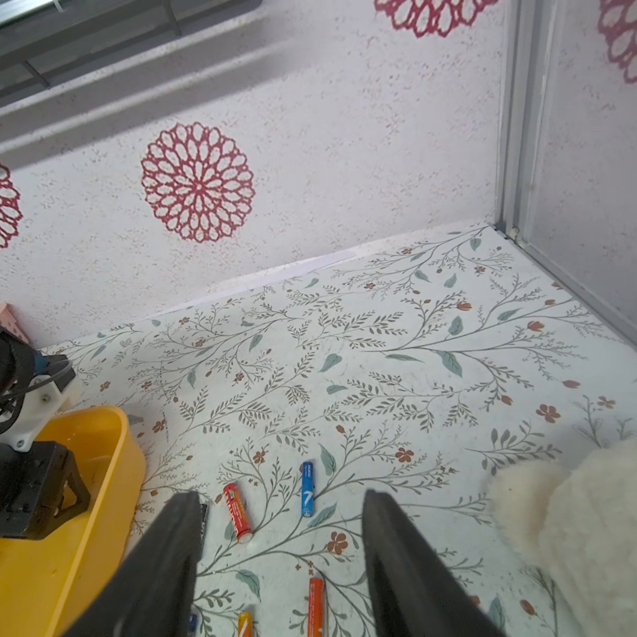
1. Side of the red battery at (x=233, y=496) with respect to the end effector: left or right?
left
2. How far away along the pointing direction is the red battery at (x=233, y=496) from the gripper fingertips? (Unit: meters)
0.155 m
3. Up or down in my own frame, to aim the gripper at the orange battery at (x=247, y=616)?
down
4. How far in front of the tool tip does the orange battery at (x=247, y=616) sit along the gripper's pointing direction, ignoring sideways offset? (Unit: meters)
0.075 m
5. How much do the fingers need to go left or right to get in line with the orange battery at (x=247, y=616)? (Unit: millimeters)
left 24 mm
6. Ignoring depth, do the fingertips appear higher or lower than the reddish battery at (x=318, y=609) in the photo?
higher
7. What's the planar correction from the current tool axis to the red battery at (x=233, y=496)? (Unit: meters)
left 0.044 m / down 0.194 m
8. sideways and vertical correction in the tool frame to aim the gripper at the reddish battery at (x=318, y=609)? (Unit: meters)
right 0.025 m / down 0.197 m
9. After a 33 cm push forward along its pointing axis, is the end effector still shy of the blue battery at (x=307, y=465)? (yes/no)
no
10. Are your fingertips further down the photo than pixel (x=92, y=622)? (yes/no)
no
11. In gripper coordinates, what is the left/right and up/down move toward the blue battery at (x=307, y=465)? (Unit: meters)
right 0.023 m / down 0.175 m
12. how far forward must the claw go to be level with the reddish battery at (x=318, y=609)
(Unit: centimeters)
7.4 cm
